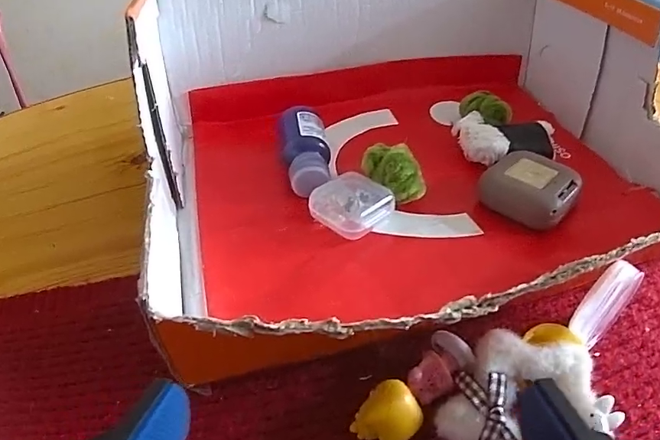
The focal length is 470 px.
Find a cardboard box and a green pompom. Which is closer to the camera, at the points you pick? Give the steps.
Cardboard box: pixel (293, 27), depth ≈ 28.0 cm
Green pompom: pixel (390, 166), depth ≈ 22.8 cm
Depths: 22.8 < 28.0
Closer to the camera: green pompom
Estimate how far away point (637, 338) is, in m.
0.182
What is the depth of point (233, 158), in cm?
27.4
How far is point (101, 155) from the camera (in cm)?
29.7
